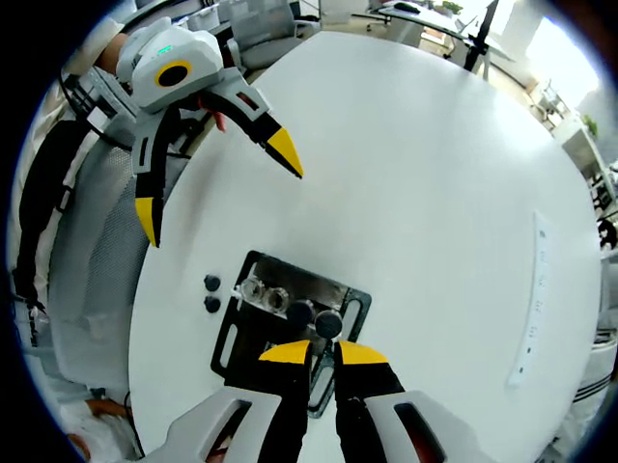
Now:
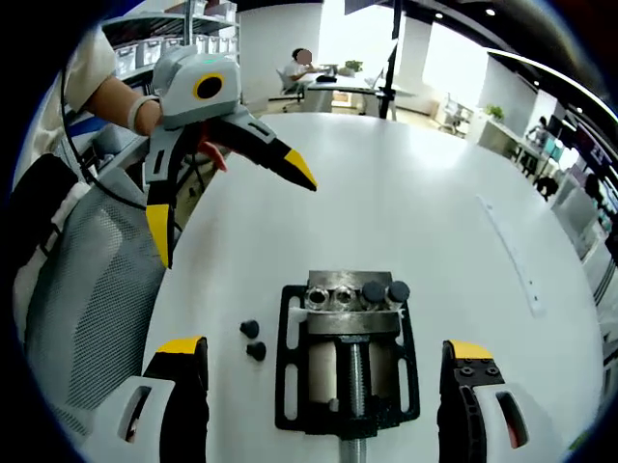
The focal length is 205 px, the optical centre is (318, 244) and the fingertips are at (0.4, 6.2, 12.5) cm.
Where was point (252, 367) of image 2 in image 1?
[206, 314]
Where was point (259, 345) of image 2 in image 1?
[213, 302]
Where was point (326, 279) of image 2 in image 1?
[274, 271]
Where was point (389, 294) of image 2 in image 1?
[316, 324]
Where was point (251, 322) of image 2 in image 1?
[213, 278]
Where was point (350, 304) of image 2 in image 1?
[280, 309]
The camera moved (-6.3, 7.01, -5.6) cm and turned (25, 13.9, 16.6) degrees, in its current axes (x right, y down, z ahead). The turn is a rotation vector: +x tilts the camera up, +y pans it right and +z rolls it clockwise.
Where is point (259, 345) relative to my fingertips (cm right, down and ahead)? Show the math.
Match in image 1: (213, 302)
Lens distortion: significant, but it mostly cancels in the depth
Without the rotation = (213, 302) rotated by (-25, -13.9, -16.6) degrees = (136, 509)
Disparity in y = 509 - 345 = 164 px
Pixels from centre = 509 - 244 = 265 px
Depth = (focal length · move down - pixels from centre · move ahead) / disparity = (205 · 7.01 - 265 · (-5.6)) / 164 = (1437.05 - (-1484)) / 164 = 2921.05 / 164 = 17.8 cm
Right of the camera ≈ -5.8 cm
Down from the camera ≈ 9.9 cm
Offset = (right, down, depth) - fingertips = (-5.8, 9.9, 17.8) - (0.4, 6.2, 12.5) = (-6.2, 3.7, 5.3) cm
Would closing now pinch that exact spot? no
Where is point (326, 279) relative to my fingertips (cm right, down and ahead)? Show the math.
Match in image 1: (274, 271)
Lens distortion: small
Without the rotation = (274, 271) rotated by (-25, -13.9, -16.6) degrees = (231, 407)
Disparity in y = 407 - 279 = 128 px
Pixels from centre = 407 - 244 = 163 px
Depth = (focal length · move down - pixels from centre · move ahead) / disparity = (205 · 7.01 - 163 · (-5.6)) / 128 = (1437.05 - (-912.8)) / 128 = 2349.85 / 128 = 18.4 cm
Right of the camera = (x - centre x) · depth / focal length = (326 - 318) · 18.4 / 205 = 0.7 cm
Down from the camera = (y - centre y) · depth / focal length = (279 - 244) · 18.4 / 205 = 3.1 cm
Offset = (right, down, depth) - fingertips = (0.7, 3.1, 18.4) - (0.4, 6.2, 12.5) = (0.3, -3.1, 5.9) cm
Would closing now pinch that exact spot? no
